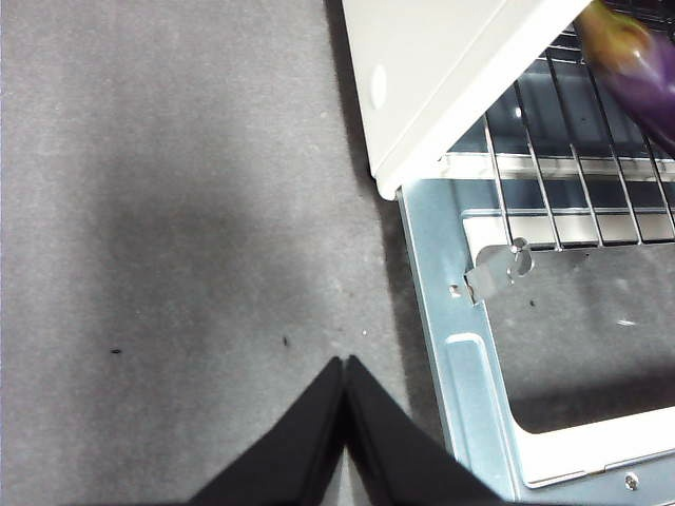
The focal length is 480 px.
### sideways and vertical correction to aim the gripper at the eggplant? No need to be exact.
14 cm to the right and 8 cm up, then it's aligned.

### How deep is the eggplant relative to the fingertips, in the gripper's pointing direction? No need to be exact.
Around 16 cm to go.

